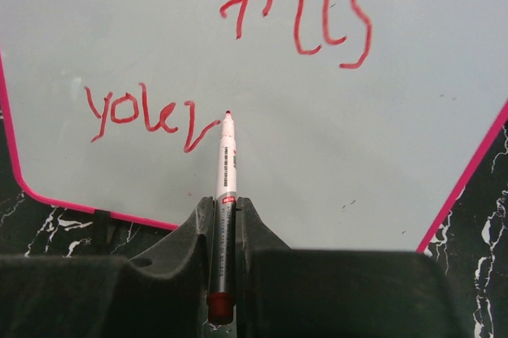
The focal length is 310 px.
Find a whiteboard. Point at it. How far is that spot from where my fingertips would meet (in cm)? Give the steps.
Where the fingertips would meet: pixel (226, 205), depth ≈ 14.9 cm
Whiteboard: pixel (366, 112), depth ≈ 21.2 cm
Ahead = object depth - fingertip depth = 21.2 - 14.9 = 6.3 cm
Right of the fingertips ≈ 9.2 cm
Down from the fingertips ≈ -5.5 cm
Straight-line distance = √(ahead² + right² + down²) = √(6.3² + 9.2² + (-5.5)²) = 12.4 cm
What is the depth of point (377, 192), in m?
0.239
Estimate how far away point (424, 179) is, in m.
0.231
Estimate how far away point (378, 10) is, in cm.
18.3
